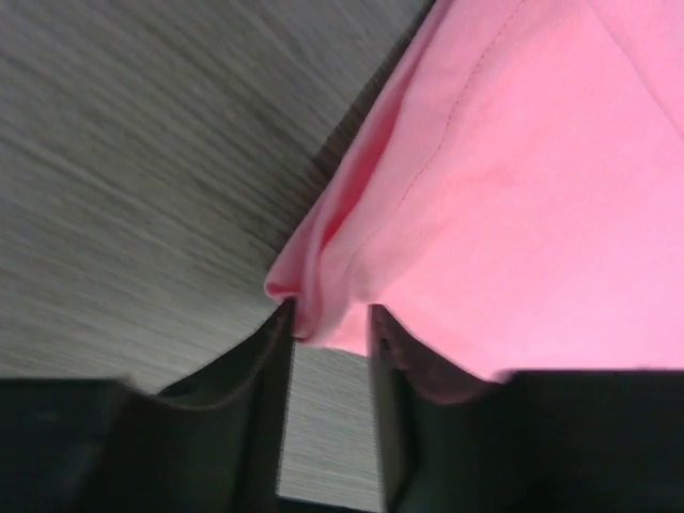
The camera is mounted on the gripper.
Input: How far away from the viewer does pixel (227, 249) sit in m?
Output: roughly 0.134 metres
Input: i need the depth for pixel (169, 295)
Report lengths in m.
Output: roughly 0.138 metres
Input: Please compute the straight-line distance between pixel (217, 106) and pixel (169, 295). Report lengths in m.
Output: roughly 0.065 metres
